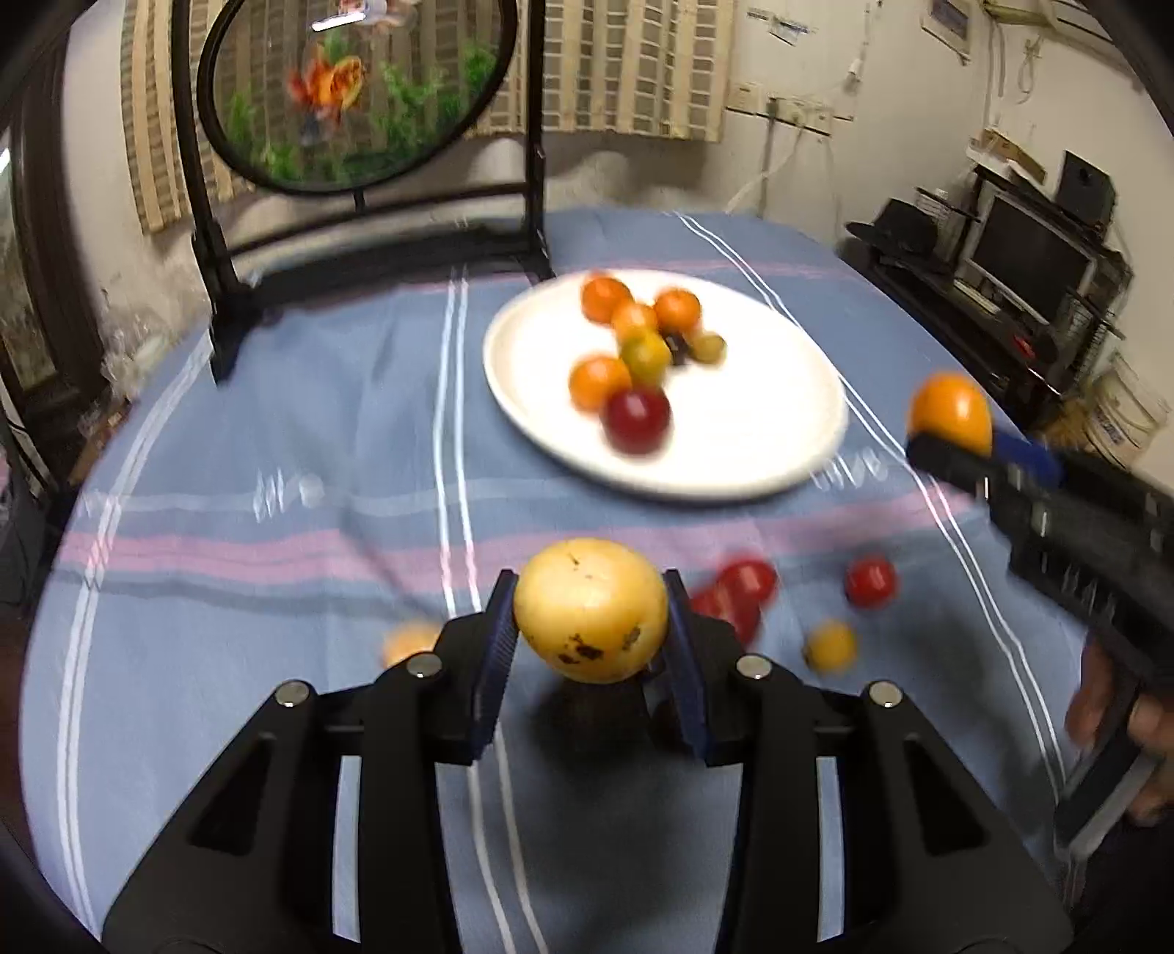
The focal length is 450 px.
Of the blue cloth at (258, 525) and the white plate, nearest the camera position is the blue cloth.
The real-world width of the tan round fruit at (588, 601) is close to 3 cm.
